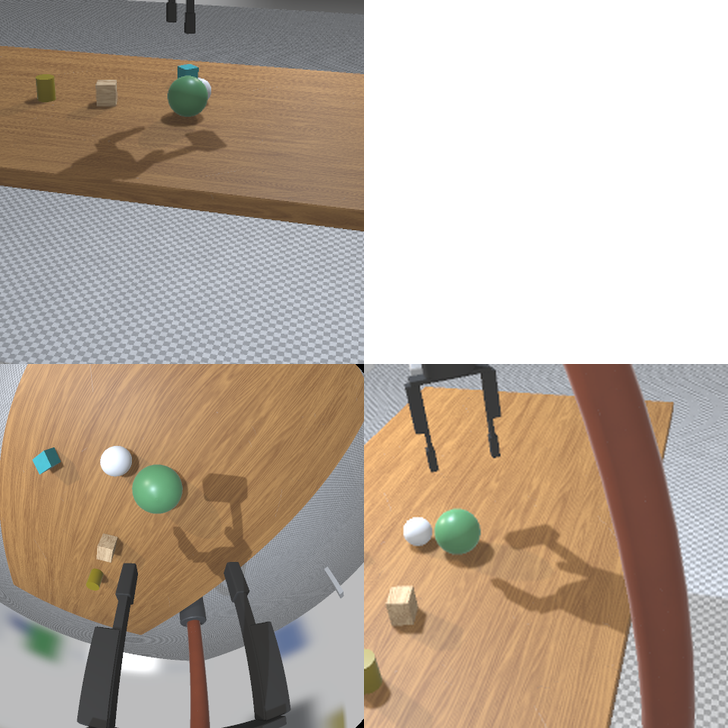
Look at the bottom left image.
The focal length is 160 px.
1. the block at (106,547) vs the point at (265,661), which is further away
The block at (106,547)
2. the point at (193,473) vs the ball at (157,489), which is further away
The point at (193,473)
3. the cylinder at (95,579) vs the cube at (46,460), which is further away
The cylinder
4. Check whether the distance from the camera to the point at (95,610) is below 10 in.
No
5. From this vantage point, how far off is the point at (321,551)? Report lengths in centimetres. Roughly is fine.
163 cm
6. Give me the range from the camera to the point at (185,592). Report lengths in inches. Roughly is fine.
17 in
